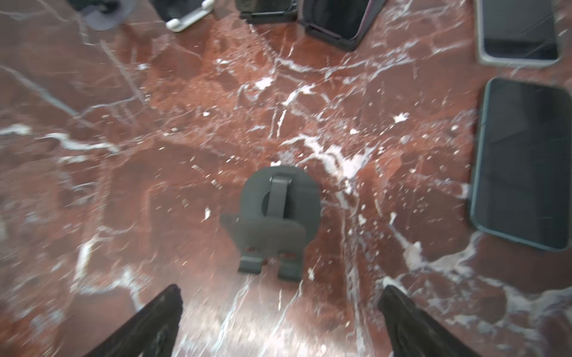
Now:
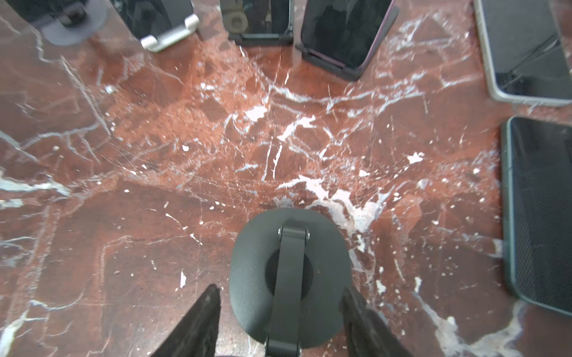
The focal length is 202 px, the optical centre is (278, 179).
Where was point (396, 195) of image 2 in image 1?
[381, 148]
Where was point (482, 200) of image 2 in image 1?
[456, 152]
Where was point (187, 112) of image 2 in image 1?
[206, 84]
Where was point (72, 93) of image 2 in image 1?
[112, 71]
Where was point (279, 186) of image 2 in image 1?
[282, 143]
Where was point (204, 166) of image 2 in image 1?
[221, 128]
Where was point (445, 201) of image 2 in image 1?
[423, 153]
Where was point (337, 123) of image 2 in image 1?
[333, 89]
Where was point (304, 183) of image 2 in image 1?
[303, 140]
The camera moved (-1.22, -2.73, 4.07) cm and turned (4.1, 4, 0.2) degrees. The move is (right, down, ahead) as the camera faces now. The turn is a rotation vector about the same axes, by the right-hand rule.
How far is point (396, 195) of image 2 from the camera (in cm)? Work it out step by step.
Same point in image 1: (381, 148)
Lens distortion: small
Corrected for the turn = (381, 148) rotated by (-4.1, -4, -0.2) degrees = (363, 163)
Parallax in x = 363 - 396 = -33 px
Pixels from centre = 363 - 278 = 85 px
Depth = (focal length · move right - pixels from centre · move ahead) / parallax = (202 · (-1.22) - 85 · 4.07) / (-33) = (-246.44 - 345.95) / (-33) = -592.39 / (-33) = 18.0 cm
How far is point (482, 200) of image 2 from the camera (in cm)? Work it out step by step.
Same point in image 1: (456, 152)
Lens distortion: small
Corrected for the turn = (456, 152) rotated by (-4.1, -4, -0.2) degrees = (431, 167)
Parallax in x = 431 - 482 = -51 px
Pixels from centre = 431 - 278 = 153 px
Depth = (focal length · move right - pixels from centre · move ahead) / parallax = (202 · (-1.22) - 153 · 4.07) / (-51) = (-246.44 - 622.71) / (-51) = -869.15 / (-51) = 17.0 cm
